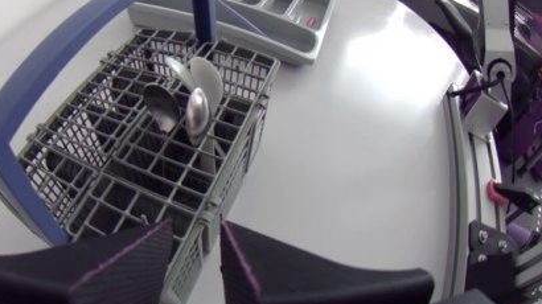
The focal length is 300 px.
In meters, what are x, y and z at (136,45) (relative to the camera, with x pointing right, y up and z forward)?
(-0.125, 0.103, 0.252)

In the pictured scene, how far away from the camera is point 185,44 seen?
0.837 ft

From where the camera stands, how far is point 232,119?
0.723 feet

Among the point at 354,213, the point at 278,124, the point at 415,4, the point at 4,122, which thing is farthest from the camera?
the point at 415,4

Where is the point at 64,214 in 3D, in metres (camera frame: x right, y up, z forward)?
(-0.121, -0.039, 0.144)

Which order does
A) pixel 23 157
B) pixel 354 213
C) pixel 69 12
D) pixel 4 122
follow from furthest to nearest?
pixel 69 12 > pixel 354 213 > pixel 23 157 > pixel 4 122

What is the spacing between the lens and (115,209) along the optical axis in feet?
0.507

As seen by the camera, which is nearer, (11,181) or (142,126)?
(11,181)

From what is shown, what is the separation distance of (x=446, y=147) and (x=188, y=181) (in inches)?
15.81

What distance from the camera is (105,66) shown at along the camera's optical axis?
228 millimetres

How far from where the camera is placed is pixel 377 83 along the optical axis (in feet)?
1.542

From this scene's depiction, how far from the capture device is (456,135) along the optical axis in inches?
15.61

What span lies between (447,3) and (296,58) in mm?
947

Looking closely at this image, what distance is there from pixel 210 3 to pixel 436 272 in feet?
1.194

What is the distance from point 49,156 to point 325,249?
26.2cm

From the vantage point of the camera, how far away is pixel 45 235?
0.386 ft

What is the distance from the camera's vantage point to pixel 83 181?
0.164 metres

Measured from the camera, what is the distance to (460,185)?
343mm

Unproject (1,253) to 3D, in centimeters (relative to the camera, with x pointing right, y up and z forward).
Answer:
(-28.0, -11.4, 21.0)

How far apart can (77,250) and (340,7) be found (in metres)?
0.715

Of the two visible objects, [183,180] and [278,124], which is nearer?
[183,180]

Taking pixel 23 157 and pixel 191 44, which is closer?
pixel 23 157

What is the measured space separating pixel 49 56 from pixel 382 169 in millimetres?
361
